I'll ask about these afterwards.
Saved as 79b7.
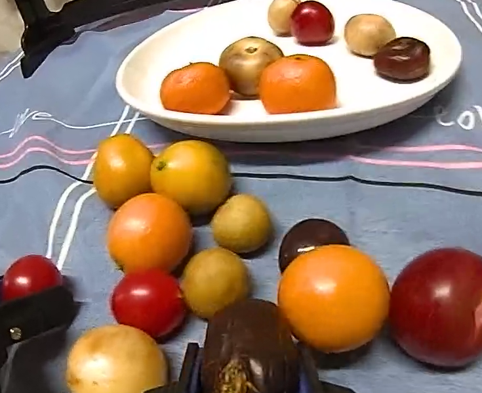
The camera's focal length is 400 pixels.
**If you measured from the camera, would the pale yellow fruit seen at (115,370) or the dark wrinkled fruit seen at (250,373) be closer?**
dark wrinkled fruit

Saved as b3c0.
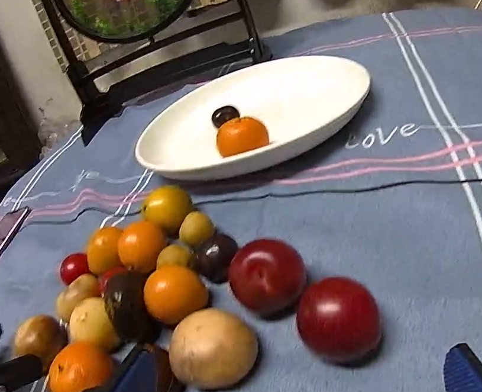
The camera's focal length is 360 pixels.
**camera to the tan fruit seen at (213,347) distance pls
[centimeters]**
15.8

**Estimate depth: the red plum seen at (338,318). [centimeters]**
14.0

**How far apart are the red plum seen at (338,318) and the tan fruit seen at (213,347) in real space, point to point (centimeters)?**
6.0

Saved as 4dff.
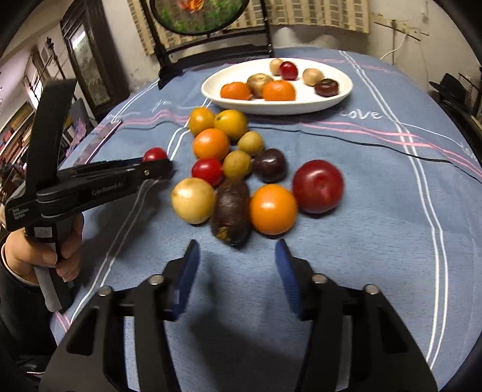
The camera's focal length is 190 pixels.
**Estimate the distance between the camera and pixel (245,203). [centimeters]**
12.0

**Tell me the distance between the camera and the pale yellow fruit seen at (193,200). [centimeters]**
13.9

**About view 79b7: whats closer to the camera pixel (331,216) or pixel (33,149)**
pixel (331,216)

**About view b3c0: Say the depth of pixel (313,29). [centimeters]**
64.5

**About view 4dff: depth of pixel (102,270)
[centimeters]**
14.3

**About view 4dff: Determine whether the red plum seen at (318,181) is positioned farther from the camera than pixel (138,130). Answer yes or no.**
No

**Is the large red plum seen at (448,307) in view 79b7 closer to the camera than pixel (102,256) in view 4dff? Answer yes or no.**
Yes

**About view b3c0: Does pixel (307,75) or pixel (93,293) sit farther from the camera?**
pixel (307,75)

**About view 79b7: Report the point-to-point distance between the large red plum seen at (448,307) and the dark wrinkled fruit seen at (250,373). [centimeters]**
6.4

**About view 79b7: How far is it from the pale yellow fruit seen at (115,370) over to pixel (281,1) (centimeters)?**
32.7

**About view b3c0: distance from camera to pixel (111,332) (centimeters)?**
20.7

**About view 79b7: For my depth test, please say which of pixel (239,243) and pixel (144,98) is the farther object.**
pixel (144,98)

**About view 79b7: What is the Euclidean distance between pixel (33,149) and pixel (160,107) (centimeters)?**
10.3

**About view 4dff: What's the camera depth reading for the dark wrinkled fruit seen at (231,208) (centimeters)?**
11.6

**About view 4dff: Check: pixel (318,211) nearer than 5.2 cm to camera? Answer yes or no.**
No

